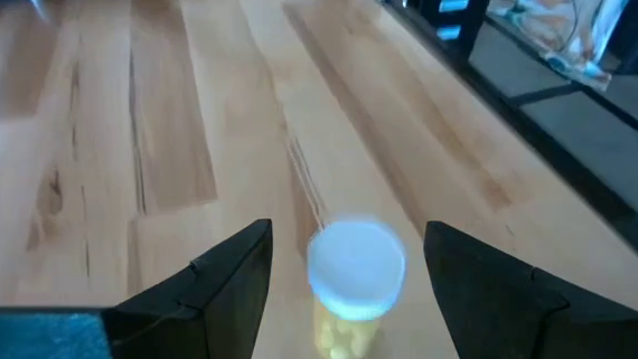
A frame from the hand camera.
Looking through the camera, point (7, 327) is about 34 millimeters away.
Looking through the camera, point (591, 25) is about 1908 millimeters away.
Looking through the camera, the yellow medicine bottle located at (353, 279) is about 95 millimeters away.
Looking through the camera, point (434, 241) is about 99 millimeters away.
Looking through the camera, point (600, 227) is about 181 millimeters away.
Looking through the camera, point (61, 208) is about 183 millimeters away.
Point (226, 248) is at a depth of 83 millimeters.
